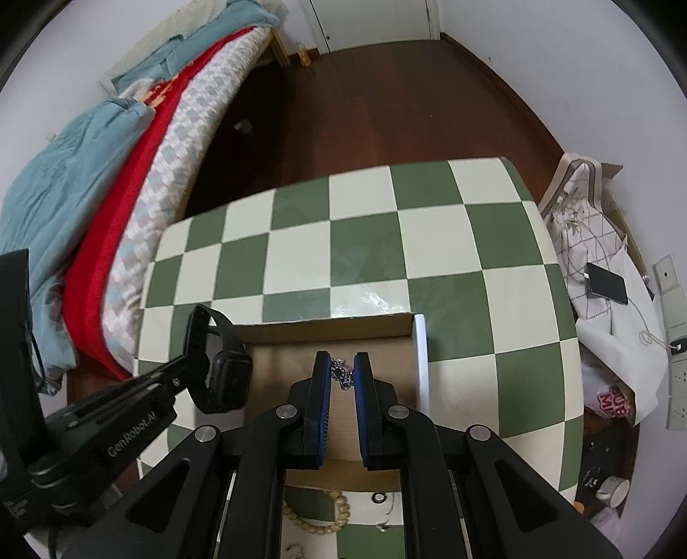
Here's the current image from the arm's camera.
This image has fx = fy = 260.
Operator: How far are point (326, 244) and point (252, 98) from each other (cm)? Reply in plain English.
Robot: A string stretched from point (326, 244) to point (252, 98) would measure 165.7 cm.
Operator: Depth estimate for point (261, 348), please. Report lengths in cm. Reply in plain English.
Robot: The z-distance from the camera to point (261, 348) is 25.0 cm.
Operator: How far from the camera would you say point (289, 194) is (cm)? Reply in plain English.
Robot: In camera coordinates, point (289, 194) has a depth of 31.1 cm.
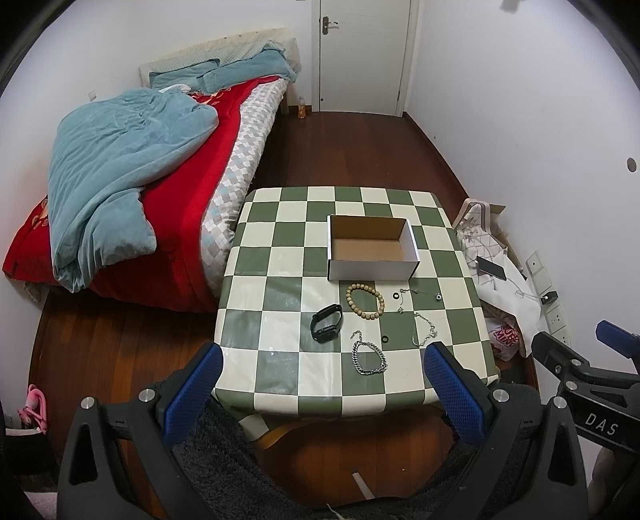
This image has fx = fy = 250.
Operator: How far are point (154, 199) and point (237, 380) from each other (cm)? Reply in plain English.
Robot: A string stretched from point (154, 199) to point (237, 380) would measure 54.3 cm.
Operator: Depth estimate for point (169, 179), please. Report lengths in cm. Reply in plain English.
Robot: The z-distance from the camera to point (169, 179) is 61.2 cm.
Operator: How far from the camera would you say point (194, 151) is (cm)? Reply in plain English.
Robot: In camera coordinates, point (194, 151) has a depth of 69.9 cm.
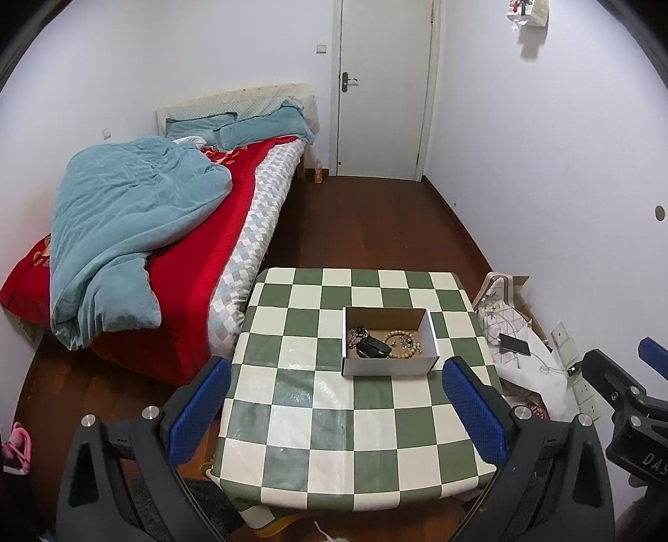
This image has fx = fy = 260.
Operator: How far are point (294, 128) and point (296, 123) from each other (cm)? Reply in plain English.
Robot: A string stretched from point (294, 128) to point (296, 123) would measure 6.3 cm.
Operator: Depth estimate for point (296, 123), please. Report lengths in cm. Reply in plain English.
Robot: The z-distance from the camera to point (296, 123) is 176.6 cm.
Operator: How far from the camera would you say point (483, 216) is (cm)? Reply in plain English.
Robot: In camera coordinates, point (483, 216) has a depth of 136.9 cm.
